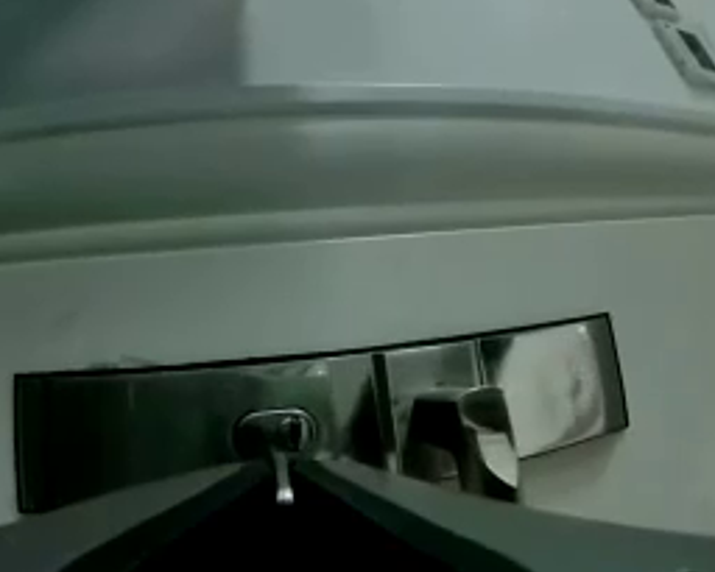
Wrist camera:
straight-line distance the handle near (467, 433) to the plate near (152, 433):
130 millimetres.
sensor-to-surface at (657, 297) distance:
266 millimetres.
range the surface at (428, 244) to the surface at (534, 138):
135 millimetres.
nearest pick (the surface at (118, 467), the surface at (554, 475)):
The surface at (118, 467).
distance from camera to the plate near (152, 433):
166 millimetres.
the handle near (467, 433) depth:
152 millimetres.
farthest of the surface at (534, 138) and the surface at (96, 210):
The surface at (534, 138).
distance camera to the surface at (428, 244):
231 millimetres.
